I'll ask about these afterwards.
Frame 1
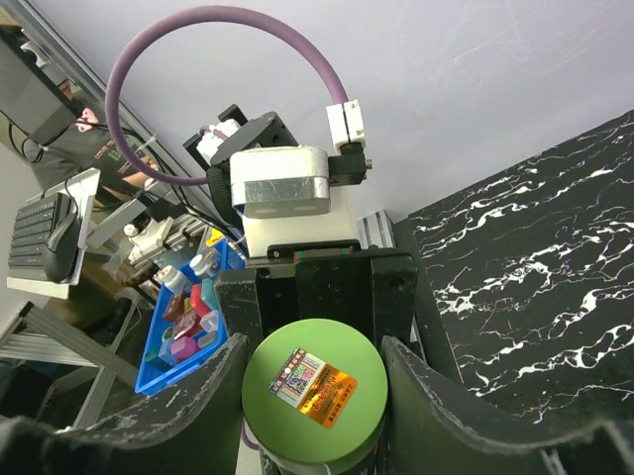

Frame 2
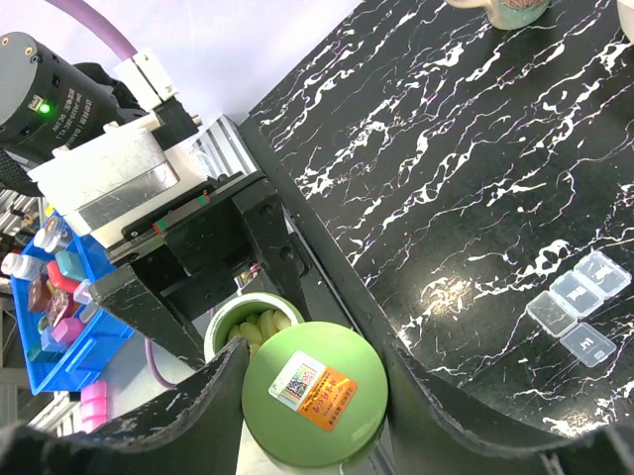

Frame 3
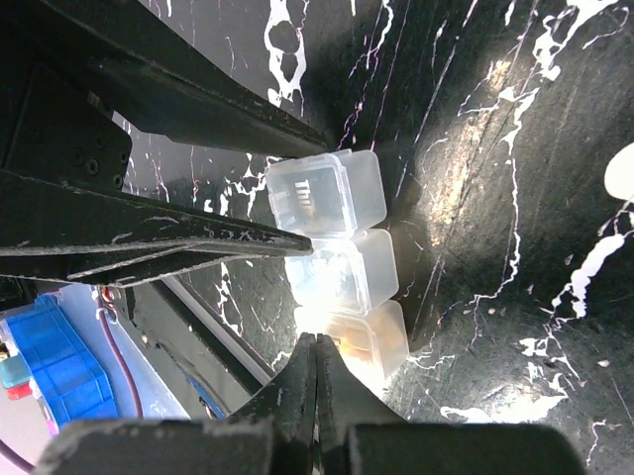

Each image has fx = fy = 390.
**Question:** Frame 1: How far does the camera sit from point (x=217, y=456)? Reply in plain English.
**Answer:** Approximately 9.7 centimetres.

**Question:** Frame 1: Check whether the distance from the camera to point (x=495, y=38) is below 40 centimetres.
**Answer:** no

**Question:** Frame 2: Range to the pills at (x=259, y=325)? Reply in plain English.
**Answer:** Approximately 20.5 centimetres.

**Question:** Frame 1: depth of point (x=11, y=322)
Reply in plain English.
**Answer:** I'd estimate 150.5 centimetres.

